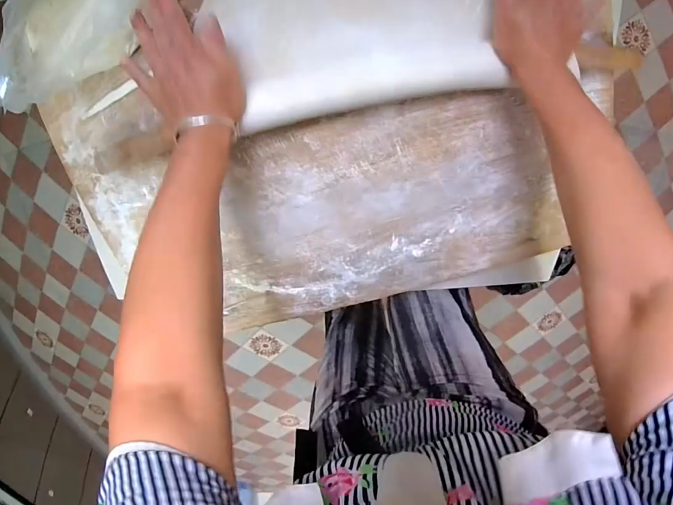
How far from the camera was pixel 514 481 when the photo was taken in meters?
0.186

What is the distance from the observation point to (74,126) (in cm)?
38.4

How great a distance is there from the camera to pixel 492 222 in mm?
484

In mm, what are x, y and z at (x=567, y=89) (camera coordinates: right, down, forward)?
(197, -145, 263)

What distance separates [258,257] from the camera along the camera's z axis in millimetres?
507

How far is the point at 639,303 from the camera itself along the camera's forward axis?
0.198 m

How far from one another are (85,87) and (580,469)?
0.599 metres

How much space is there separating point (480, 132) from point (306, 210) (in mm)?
233

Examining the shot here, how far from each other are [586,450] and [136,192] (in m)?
0.544

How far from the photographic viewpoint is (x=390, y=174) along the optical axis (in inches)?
17.42

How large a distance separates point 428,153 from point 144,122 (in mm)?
345

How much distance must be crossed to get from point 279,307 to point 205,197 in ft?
0.960

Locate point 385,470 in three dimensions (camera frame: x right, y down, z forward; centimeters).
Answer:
(3.2, 16.5, 25.0)

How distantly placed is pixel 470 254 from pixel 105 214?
52.5 centimetres

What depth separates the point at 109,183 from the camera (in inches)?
17.14

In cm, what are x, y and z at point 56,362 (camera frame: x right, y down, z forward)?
(-142.0, 53.1, 143.7)

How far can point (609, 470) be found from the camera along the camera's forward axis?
0.154m

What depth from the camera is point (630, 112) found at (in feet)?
2.943
